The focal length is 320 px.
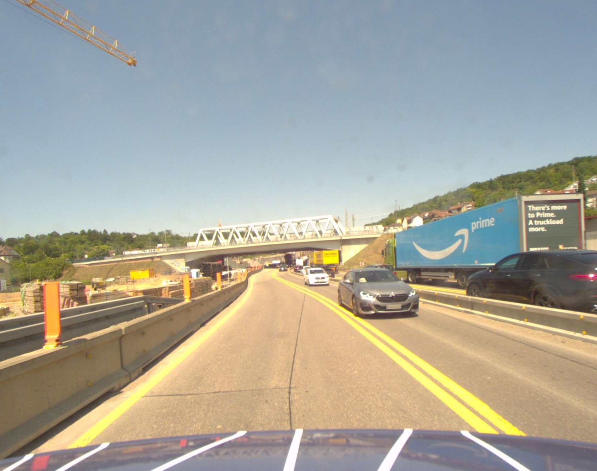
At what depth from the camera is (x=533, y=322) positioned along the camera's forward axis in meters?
6.53

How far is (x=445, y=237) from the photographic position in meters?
18.5

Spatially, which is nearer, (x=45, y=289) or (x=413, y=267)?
(x=45, y=289)

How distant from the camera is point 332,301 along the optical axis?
14768mm

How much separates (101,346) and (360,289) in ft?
24.7

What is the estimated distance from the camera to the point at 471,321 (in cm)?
829

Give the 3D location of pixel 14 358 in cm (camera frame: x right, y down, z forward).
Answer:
(-325, 141, 358)

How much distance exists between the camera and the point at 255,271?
222 feet

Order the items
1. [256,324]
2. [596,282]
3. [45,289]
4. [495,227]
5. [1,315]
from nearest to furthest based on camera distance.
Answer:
1. [596,282]
2. [256,324]
3. [495,227]
4. [45,289]
5. [1,315]

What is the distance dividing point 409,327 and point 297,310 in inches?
199

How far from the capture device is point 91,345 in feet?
15.8

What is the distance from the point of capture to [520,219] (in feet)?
42.1

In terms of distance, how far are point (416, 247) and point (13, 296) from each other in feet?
172

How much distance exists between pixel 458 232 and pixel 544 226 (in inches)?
201

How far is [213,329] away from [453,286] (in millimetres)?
15922

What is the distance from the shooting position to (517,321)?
701 centimetres

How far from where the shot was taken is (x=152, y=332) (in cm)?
585

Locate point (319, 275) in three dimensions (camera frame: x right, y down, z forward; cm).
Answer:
(186, 356, 2756)

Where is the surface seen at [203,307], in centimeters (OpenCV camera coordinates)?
(-296, 229, 991)

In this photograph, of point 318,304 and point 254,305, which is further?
point 254,305

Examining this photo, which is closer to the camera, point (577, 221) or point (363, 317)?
point (363, 317)

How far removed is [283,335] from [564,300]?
6.37 m

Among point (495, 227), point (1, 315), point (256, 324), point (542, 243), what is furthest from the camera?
point (1, 315)
